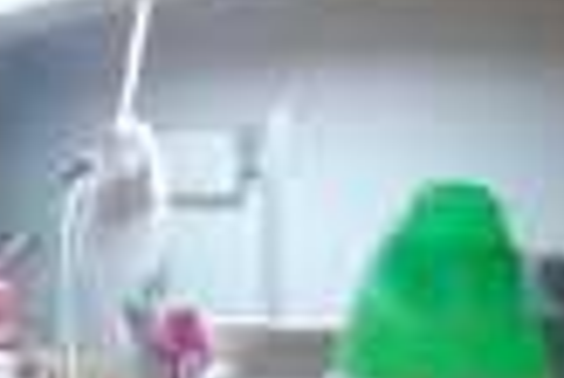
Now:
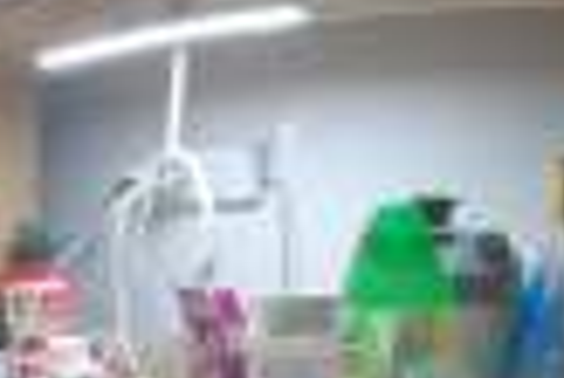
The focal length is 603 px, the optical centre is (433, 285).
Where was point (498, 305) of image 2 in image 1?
out of view
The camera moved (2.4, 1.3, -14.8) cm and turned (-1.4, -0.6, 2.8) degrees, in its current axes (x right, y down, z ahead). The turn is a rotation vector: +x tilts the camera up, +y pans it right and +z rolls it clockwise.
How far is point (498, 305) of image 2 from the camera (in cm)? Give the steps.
Match in image 1: out of view, so can't triangulate
Depth by eye ≈ 44.9 cm
